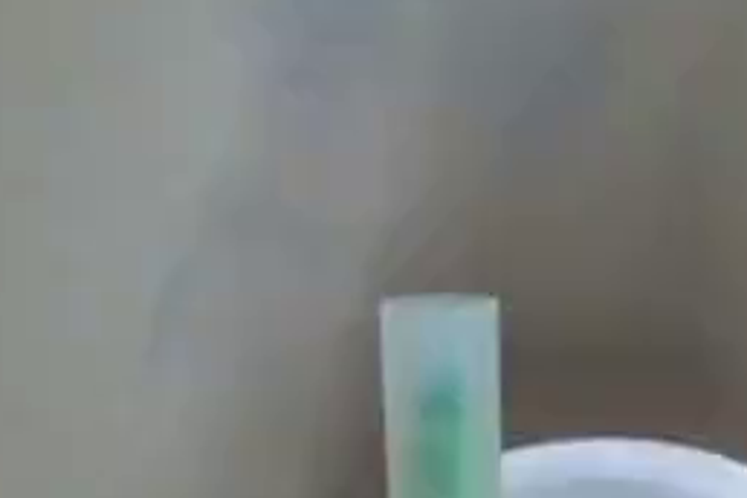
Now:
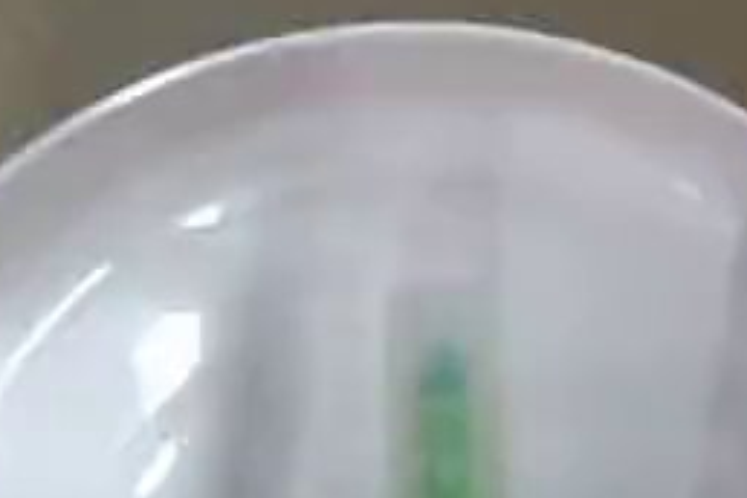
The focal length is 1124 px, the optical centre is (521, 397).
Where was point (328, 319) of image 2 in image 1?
out of view
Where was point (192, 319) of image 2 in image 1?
out of view
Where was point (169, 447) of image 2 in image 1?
out of view
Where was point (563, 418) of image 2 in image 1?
out of view
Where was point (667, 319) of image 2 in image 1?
out of view
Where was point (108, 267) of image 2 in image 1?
out of view
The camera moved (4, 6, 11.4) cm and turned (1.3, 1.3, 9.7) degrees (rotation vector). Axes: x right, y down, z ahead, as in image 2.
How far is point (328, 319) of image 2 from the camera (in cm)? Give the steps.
Match in image 1: out of view, so can't triangulate
Depth by eye ≈ 16.5 cm
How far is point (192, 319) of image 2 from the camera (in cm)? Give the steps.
Match in image 1: out of view, so can't triangulate
Depth by eye ≈ 16.1 cm
